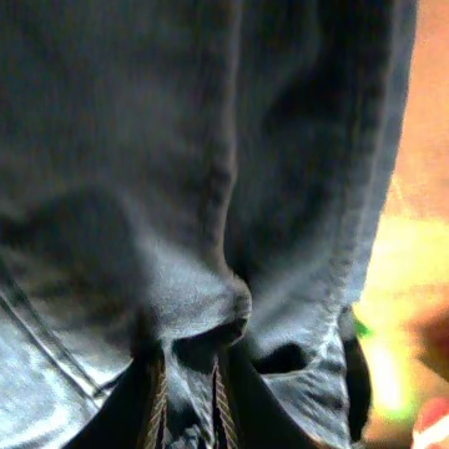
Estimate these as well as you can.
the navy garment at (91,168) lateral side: left
